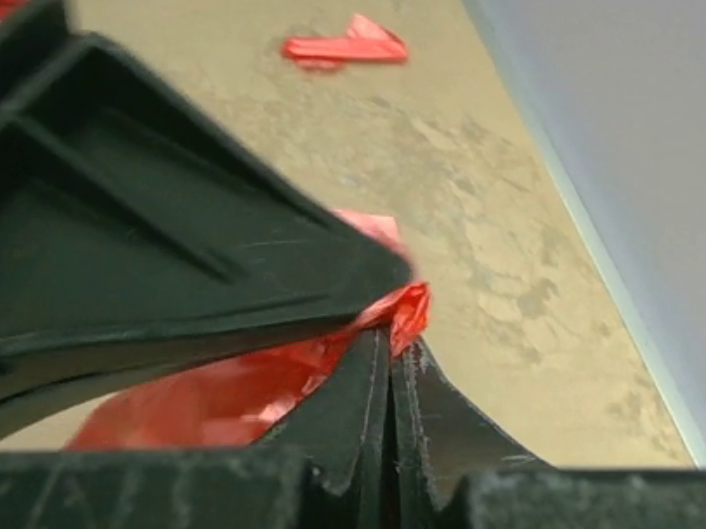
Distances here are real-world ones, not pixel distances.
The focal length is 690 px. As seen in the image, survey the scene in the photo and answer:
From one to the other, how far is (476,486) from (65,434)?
0.49m

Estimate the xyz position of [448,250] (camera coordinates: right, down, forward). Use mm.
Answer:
(86, -12, 606)

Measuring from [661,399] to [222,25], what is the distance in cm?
53.3

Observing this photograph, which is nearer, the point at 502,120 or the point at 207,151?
the point at 207,151

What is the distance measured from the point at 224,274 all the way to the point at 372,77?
1.860 ft

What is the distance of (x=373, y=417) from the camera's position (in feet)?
0.30

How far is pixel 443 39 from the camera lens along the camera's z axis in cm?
71.1

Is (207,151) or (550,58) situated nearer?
(207,151)

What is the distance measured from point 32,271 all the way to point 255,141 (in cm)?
49.4

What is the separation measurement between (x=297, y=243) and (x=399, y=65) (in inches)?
22.81

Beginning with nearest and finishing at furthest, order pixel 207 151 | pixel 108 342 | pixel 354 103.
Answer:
1. pixel 108 342
2. pixel 207 151
3. pixel 354 103

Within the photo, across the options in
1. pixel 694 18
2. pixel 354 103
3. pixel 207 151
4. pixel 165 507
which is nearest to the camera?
pixel 165 507

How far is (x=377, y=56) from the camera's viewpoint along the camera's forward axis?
0.67 metres

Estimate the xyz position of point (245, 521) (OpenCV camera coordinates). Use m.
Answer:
(-0.005, 0.012, 0.032)

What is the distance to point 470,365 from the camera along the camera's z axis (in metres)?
0.57

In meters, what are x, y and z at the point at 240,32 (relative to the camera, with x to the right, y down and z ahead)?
(-0.106, -0.220, 0.650)

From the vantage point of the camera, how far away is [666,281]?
613 millimetres

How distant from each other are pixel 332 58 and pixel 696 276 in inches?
15.38

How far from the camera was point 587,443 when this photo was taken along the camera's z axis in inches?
22.13

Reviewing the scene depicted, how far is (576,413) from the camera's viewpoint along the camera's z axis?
57.1 centimetres

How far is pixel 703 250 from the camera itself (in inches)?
22.35

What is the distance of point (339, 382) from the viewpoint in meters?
0.11

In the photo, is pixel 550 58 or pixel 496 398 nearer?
pixel 496 398
